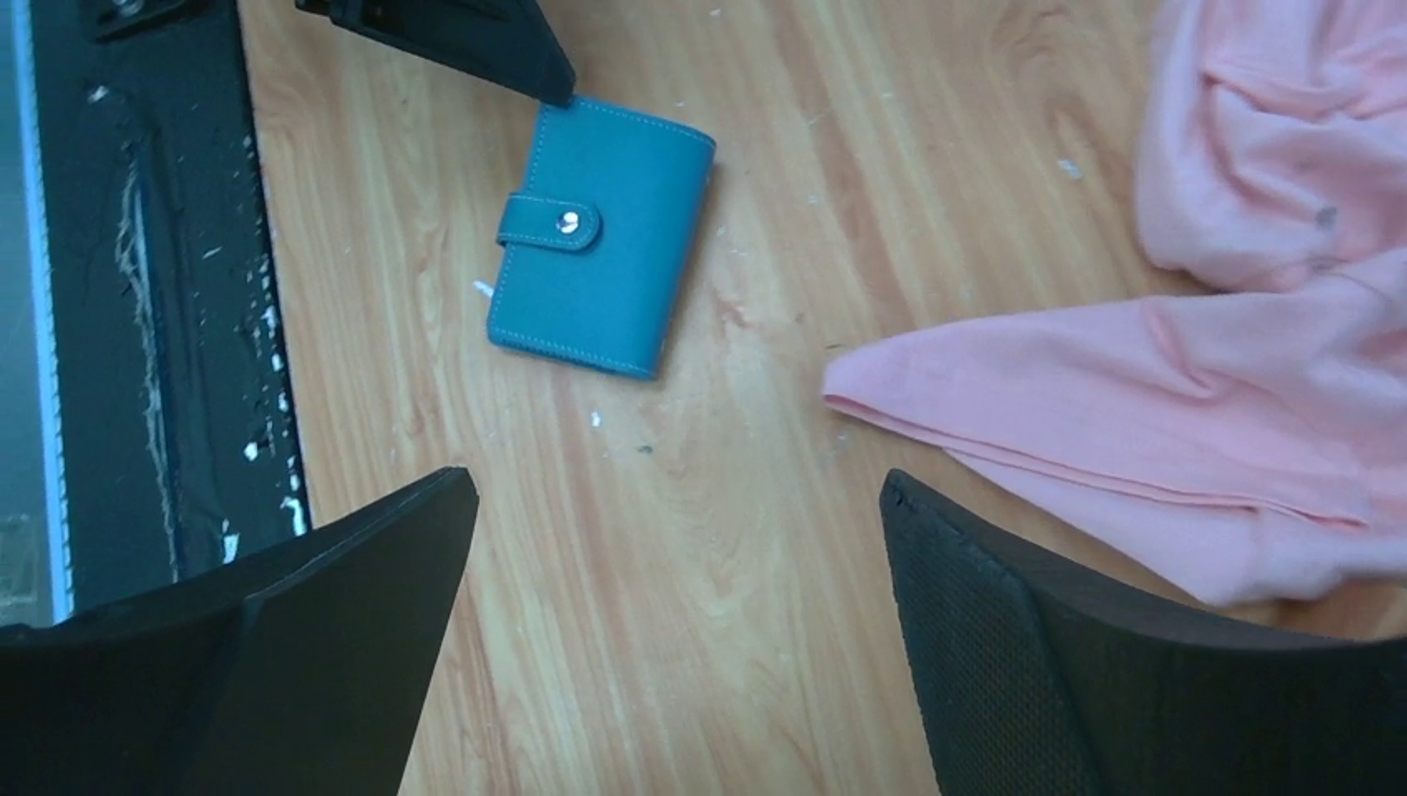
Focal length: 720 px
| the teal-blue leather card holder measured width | 77 millimetres |
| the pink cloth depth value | 255 millimetres |
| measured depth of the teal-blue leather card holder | 285 millimetres |
